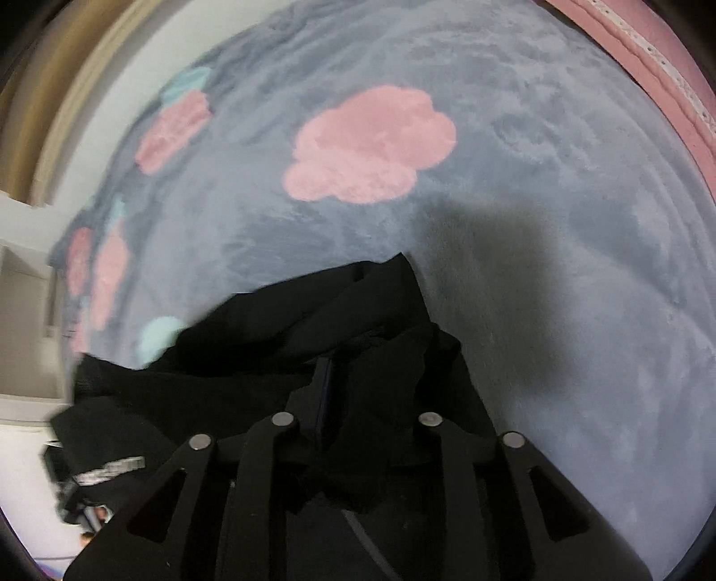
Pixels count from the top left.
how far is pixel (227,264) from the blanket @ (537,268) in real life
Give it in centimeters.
It comes to 26 centimetres.
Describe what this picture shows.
A gripper with dark fingers is over a crumpled piece of black fabric lying on grey bedding with pink and pale teal cloud-like shapes.
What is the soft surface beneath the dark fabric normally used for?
It looks like bedding, which is normally used for keeping warm or lying on.
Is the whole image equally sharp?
No, the left side of the view looks blurrier than the middle.
